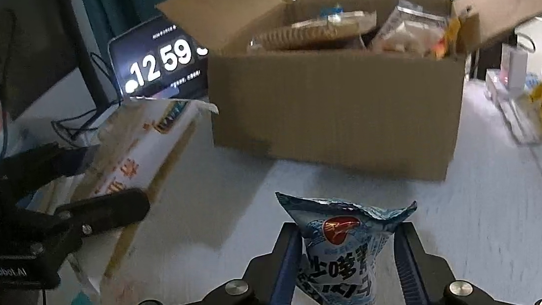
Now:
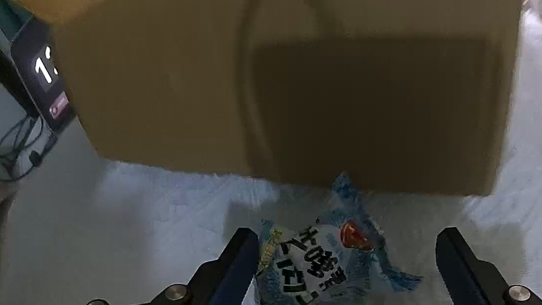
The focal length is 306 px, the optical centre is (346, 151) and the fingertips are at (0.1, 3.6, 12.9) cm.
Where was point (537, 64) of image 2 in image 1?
[486, 131]
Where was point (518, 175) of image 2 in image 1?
[462, 179]
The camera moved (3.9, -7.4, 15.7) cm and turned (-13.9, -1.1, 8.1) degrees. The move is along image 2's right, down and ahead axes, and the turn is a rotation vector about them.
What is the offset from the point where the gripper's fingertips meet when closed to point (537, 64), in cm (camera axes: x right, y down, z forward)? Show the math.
Same point in image 1: (486, 131)
Lens distortion: too large to triangulate
Depth ≈ 17.6 cm
Right of the camera ≈ 13.3 cm
Down from the camera ≈ -6.0 cm
From the fingertips = (right, down, depth) − fingertips = (13.3, -6.0, 17.6) − (0.1, 3.6, 12.9) = (13.2, -9.6, 4.7) cm
If I closed now, would that point be between the fingertips? no
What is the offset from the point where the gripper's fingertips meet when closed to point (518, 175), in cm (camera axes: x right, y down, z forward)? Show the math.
Same point in image 1: (462, 179)
Lens distortion: noticeable, but triangulation still works here
Without the rotation = (462, 179) rotated by (13.9, 1.1, -8.1) degrees = (468, 87)
Disparity in y = 87 − 175 = -88 px
Pixels from centre = 87 − 151 = -64 px
Depth = (focal length × move down − pixels from centre × move ahead) / disparity = (306 × (-7.4) − (-64) × 15.7) / (-88) = (-2264.4 − (-1004.8)) / (-88) = -1259.6 / (-88) = 14.3 cm
Right of the camera ≈ 9.2 cm
Down from the camera ≈ 1.3 cm
From the fingertips = (right, down, depth) − fingertips = (9.2, 1.3, 14.3) − (0.1, 3.6, 12.9) = (9.1, -2.3, 1.4) cm
If I closed now, would that point be between the fingertips? no
